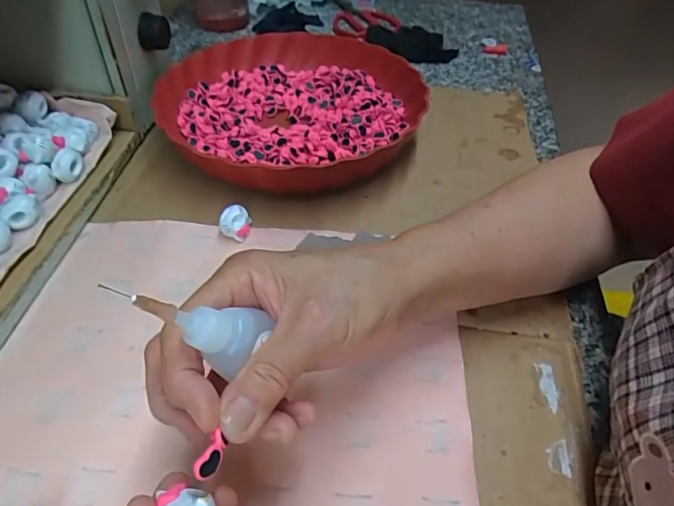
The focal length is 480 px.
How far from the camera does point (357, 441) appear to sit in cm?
26.5

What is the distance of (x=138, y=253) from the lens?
0.359 meters

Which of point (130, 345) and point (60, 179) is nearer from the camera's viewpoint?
point (130, 345)

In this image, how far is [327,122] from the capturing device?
46.9 cm

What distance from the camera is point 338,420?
0.891 feet

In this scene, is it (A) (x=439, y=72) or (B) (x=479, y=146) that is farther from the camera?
(A) (x=439, y=72)

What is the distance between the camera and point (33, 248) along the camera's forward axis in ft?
1.086

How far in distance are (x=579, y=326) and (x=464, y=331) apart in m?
0.084

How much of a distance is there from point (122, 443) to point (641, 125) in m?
0.353

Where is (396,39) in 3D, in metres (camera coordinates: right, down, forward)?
(0.077, -0.279, 0.625)

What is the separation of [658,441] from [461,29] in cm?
64.8

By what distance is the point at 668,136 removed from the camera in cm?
26.0

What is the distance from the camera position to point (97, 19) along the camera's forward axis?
0.365m

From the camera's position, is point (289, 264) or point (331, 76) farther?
point (331, 76)

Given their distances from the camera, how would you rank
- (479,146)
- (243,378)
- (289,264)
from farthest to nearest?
1. (479,146)
2. (289,264)
3. (243,378)

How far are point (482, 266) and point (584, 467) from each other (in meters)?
0.122

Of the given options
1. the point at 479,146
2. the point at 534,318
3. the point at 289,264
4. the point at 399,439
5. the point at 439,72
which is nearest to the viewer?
the point at 289,264

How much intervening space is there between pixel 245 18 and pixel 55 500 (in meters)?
0.640

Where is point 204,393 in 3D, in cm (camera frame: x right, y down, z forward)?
(-5.0, 5.4, 18.3)

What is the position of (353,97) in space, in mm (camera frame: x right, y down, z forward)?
(17, -156, 481)

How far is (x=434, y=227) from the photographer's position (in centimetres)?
26.4

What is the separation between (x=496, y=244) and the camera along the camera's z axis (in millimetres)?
271

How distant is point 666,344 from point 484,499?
0.117 metres
